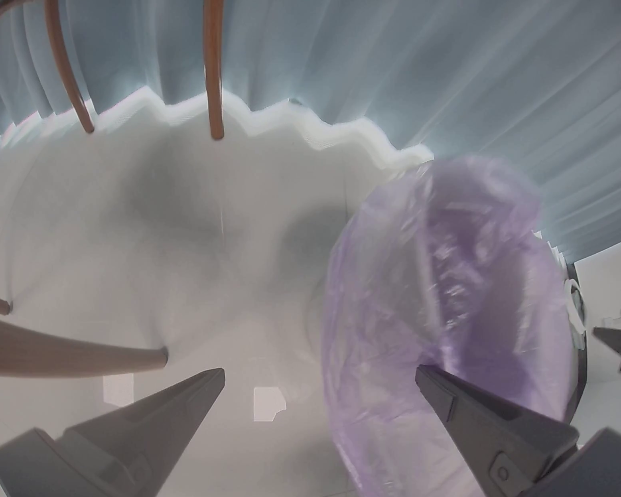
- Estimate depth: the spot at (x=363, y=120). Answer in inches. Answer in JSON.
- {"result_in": 21.0}
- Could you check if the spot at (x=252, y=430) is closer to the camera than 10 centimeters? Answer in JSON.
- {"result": false}
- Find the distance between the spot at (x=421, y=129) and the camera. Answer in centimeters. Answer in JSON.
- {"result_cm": 44.5}
